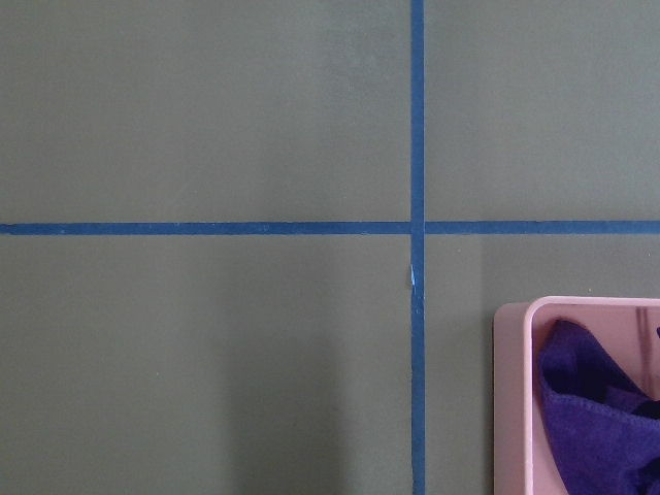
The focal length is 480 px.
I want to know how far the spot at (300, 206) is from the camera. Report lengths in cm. 38.0 cm
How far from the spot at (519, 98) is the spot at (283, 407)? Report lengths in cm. 30.3 cm
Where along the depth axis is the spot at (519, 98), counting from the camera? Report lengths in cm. 37.1 cm
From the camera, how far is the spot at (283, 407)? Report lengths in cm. 37.1 cm
